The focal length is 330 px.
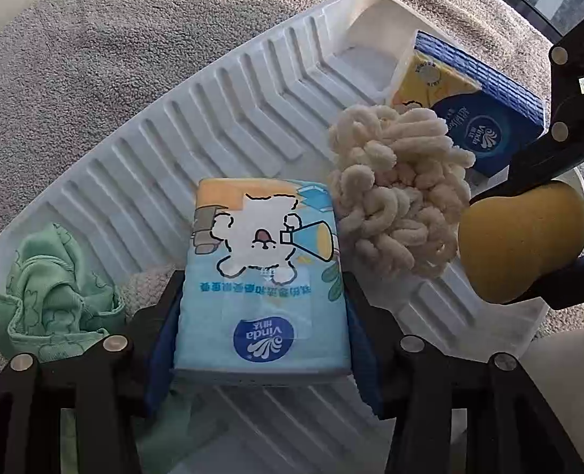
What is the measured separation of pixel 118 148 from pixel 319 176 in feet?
0.32

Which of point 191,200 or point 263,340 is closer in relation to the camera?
point 263,340

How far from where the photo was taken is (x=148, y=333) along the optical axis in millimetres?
81

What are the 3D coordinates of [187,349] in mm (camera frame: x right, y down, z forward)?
(-29, 33, 87)

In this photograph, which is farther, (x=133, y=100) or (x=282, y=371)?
(x=133, y=100)

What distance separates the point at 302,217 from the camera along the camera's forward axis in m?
0.12

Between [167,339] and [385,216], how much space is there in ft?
0.28

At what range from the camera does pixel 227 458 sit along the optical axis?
0.411 ft

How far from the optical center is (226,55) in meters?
0.14

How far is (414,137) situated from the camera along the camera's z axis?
0.12m

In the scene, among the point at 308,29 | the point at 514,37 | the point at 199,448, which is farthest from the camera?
the point at 514,37

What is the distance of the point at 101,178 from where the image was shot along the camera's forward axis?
132 millimetres

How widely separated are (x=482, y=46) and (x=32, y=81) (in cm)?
34.6

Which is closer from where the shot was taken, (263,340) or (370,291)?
(263,340)

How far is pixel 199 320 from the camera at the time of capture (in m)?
0.09

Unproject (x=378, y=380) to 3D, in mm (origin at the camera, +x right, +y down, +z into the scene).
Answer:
(22, 36, 74)

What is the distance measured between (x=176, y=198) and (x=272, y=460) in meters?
0.13

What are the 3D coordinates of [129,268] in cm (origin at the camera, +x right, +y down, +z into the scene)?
(-7.6, 1.7, 14.3)

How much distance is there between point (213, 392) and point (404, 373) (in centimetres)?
9.1

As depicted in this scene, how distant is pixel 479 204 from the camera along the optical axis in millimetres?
102

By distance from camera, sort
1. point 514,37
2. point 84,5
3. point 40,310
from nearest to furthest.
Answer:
point 40,310 < point 84,5 < point 514,37

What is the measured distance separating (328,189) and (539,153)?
0.09 metres

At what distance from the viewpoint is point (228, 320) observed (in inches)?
3.67
